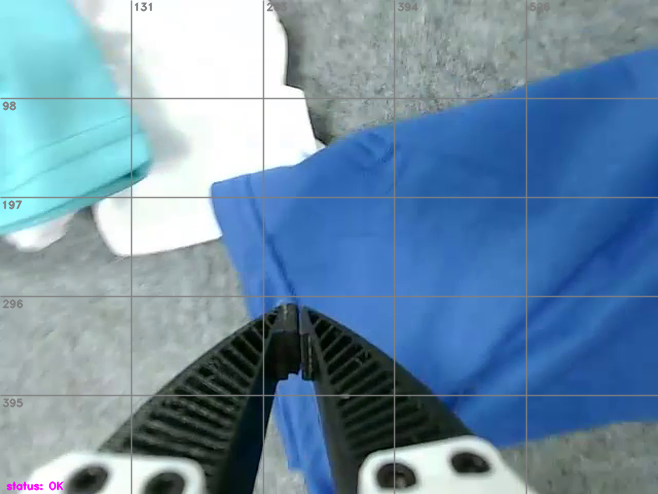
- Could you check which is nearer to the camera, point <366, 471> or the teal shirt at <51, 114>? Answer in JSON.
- {"answer": "point <366, 471>"}
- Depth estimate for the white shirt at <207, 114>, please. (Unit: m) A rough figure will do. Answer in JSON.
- {"answer_m": 0.20}
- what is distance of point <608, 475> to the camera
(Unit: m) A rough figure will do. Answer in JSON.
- {"answer_m": 0.20}
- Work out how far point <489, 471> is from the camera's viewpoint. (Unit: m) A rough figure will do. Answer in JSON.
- {"answer_m": 0.07}
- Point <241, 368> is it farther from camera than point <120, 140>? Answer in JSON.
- {"answer": false}
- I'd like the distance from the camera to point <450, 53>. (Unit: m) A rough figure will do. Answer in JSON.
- {"answer_m": 0.19}
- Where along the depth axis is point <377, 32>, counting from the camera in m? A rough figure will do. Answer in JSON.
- {"answer_m": 0.19}
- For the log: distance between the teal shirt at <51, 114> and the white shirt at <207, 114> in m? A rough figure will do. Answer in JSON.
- {"answer_m": 0.06}
